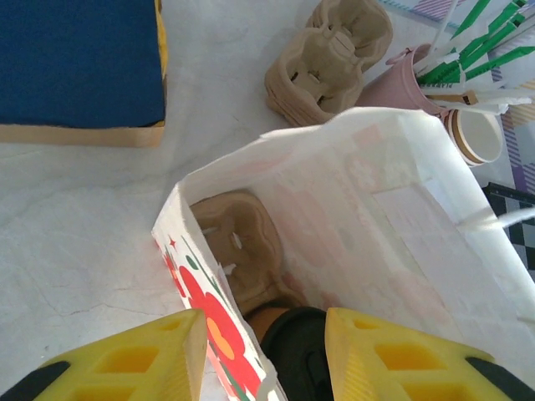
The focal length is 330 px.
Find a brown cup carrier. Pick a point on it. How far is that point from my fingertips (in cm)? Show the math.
Where the fingertips would meet: at (265, 325), depth ≈ 9.3 cm
Brown cup carrier: at (314, 81), depth ≈ 42.6 cm
Forward = object depth - fingertip depth = 42.6 - 9.3 = 33.3 cm
Right of the fingertips ≈ 6.7 cm
Down from the fingertips ≈ -19.1 cm
Distance = √(forward² + right² + down²) = √(33.3² + 6.7² + (-19.1)²) = 39.0 cm
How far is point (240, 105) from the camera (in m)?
0.425
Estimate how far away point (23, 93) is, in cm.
29.1
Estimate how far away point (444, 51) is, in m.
0.344
